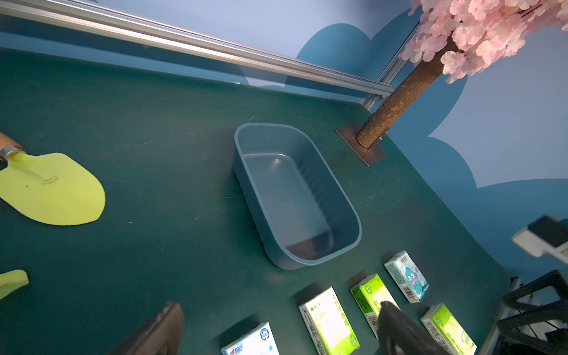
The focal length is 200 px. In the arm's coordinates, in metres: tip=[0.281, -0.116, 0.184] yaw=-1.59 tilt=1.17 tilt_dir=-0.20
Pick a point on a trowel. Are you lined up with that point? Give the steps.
Trowel: at (52, 190)
Where the gripper would land if lowered straight down: (220, 334)
Offset right in the image: about -0.208 m
Offset up in the image: about 0.118 m
Image right, in the arm's axes = (cos(yaw), sin(yaw)) = (cos(-1.59), sin(-1.59)) = (-0.019, -1.000)
Image up, in the arm's axes = (-sin(yaw), cos(yaw)) = (1.000, -0.019)
Move = offset right * image right + offset up * image up = -0.208 * (-0.019, -1.000) + 0.118 * (1.000, -0.019) = (0.122, 0.206) m
Goal = tip + move = (0.281, -0.116) + (0.122, 0.206) = (0.403, 0.090) m
Distance to move = sqrt(0.122^2 + 0.206^2) = 0.239 m
Lined up (within 0.02 m)? 0.239 >= 0.02, so no
